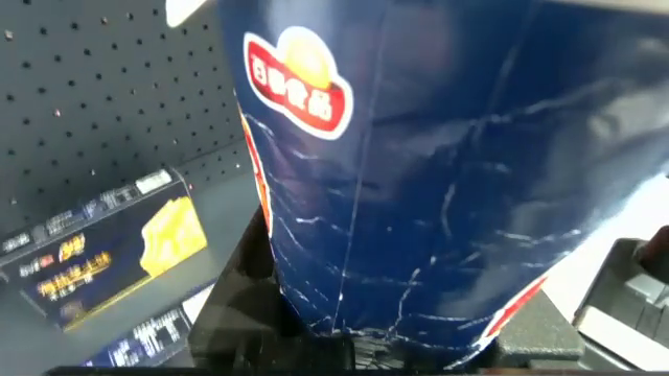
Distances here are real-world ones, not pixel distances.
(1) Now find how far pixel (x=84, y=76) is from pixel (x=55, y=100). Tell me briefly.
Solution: Around 0.031 m.
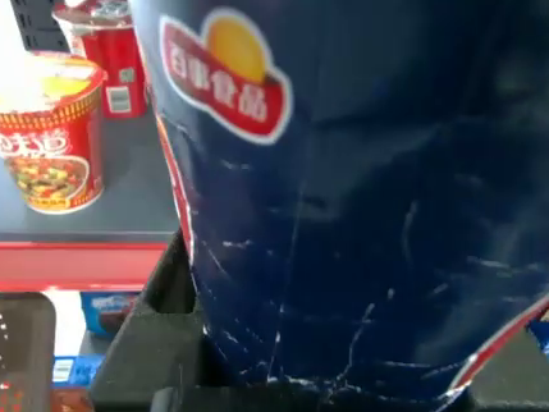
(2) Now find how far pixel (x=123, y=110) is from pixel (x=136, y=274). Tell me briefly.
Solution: Around 0.196 m.
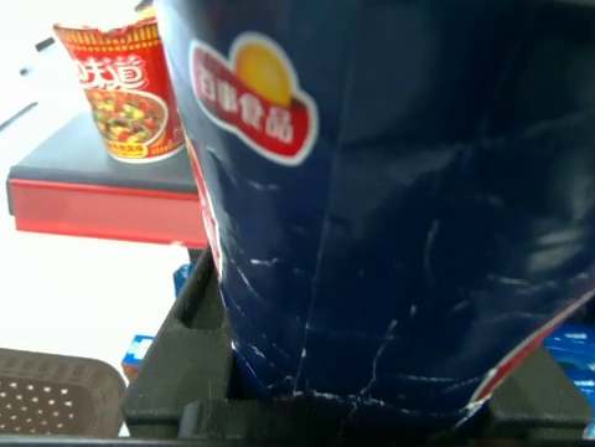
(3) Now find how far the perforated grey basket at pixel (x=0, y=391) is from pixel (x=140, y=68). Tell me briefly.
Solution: Around 0.215 m.
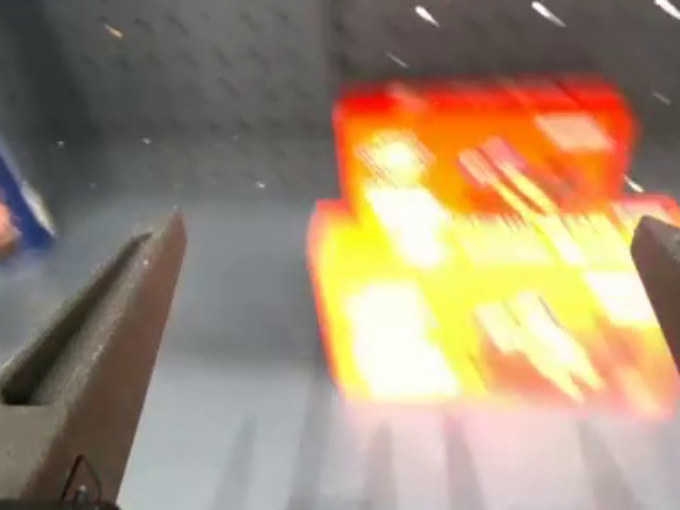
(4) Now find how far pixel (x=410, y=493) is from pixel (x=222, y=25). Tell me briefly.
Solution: Around 0.277 m.
